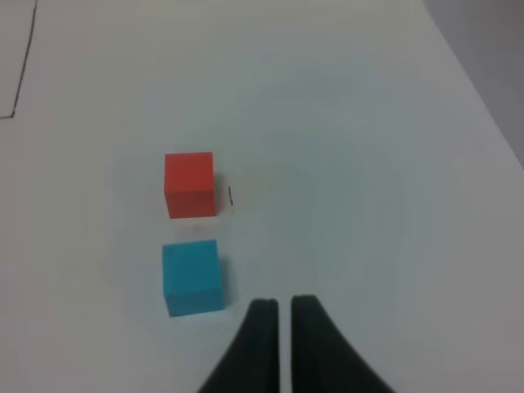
Looking at the image, the small light-blue matte cube @ (191, 270) is positioned relative to the small red matte cube @ (188, 176) in this vertical direction: down.
Decreasing the gripper's distance from the small light-blue matte cube @ (191, 270) requires a lateral move to the left.
Direction to move the gripper sideways, toward the small red matte cube @ (188, 176): left.
